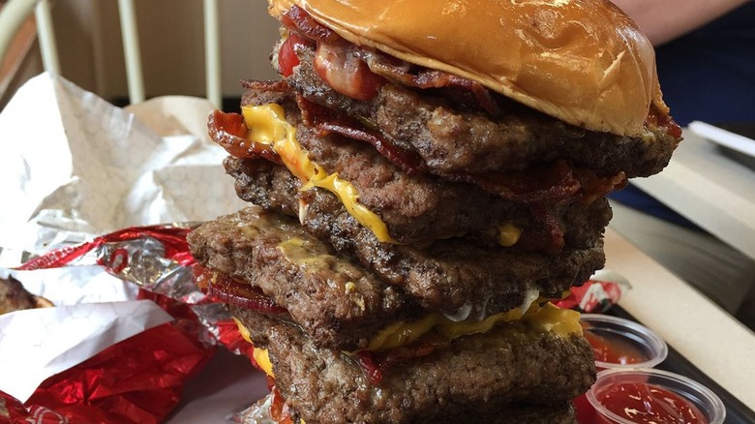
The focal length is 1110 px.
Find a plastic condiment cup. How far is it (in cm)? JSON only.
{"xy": [625, 337], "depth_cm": 49.5}
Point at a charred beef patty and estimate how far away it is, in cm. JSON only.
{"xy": [485, 132], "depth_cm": 32.6}
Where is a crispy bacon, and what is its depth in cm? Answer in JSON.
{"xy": [528, 183], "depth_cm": 34.7}
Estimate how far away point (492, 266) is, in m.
0.363
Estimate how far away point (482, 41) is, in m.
0.328
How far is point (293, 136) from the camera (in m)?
0.376
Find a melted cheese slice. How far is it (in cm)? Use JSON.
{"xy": [468, 327], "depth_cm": 37.7}
